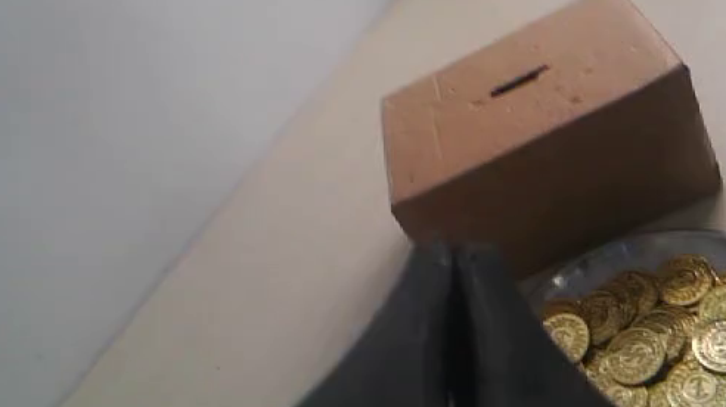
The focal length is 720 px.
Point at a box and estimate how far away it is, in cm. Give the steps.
Pixel: (562, 136)
Endpoints: (391, 209), (689, 76)
Size in pixels = sqrt((689 - 391)**2 + (209 - 76)**2) = 326 px
True size ~ 19.1 cm
Distance = focal length * true size / size in pixels = 720 * 19.1 / 326 = 42.2 cm
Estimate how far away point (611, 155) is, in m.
0.437
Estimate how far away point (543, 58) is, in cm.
48.5
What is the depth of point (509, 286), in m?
0.100
